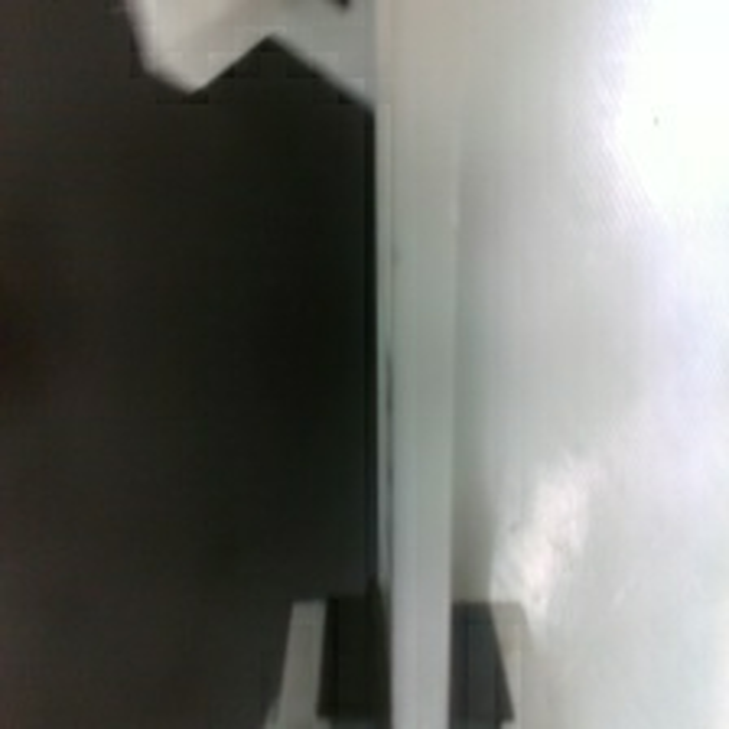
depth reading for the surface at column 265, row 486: 16 centimeters
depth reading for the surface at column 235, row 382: 16 centimeters
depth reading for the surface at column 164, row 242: 15 centimeters
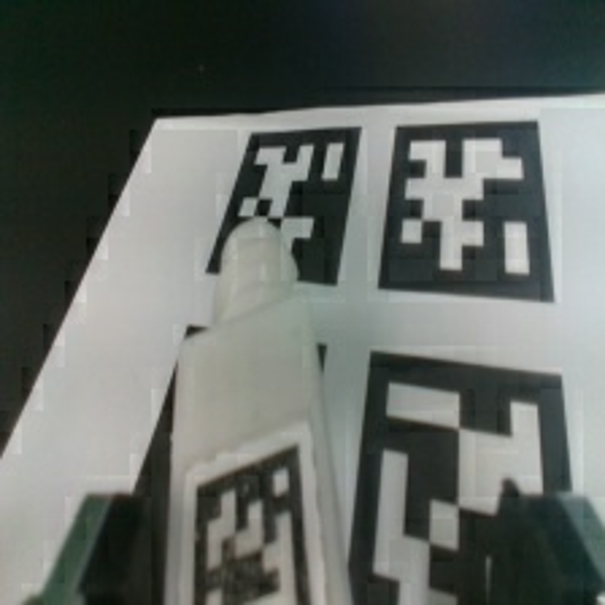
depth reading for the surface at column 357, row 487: 11 centimeters
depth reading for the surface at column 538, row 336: 11 centimeters
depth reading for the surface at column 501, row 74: 16 centimeters
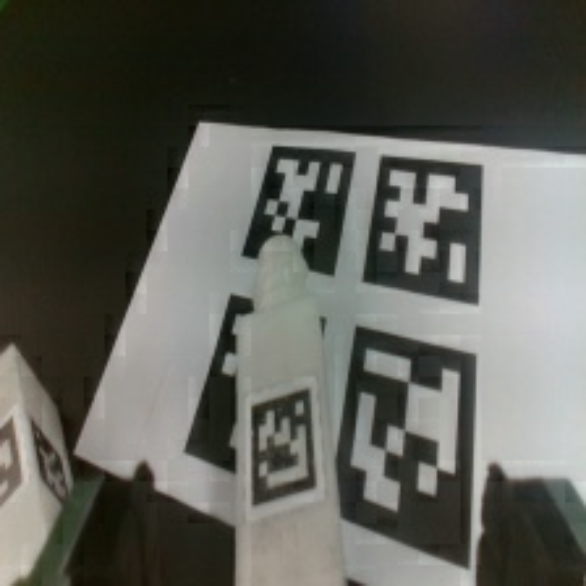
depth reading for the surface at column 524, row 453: 14 centimeters
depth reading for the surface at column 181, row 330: 19 centimeters
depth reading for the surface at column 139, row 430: 18 centimeters
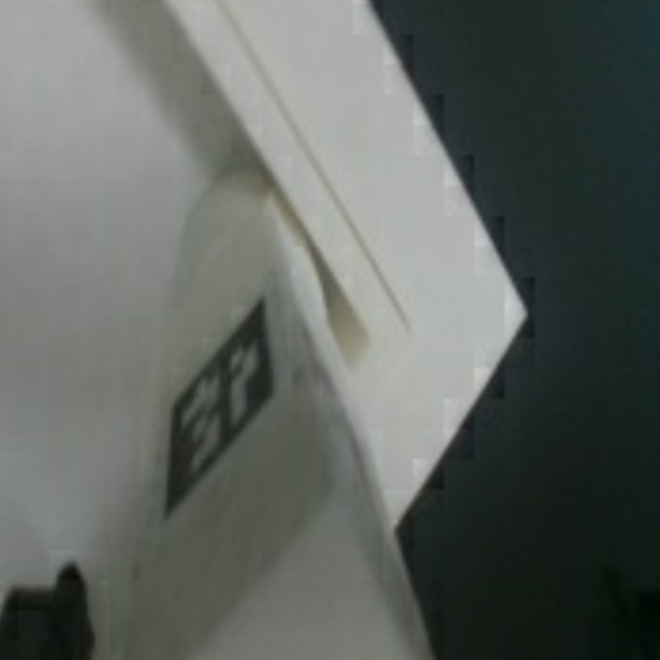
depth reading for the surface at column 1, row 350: 15 centimeters
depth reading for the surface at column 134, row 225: 15 centimeters
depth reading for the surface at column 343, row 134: 12 centimeters
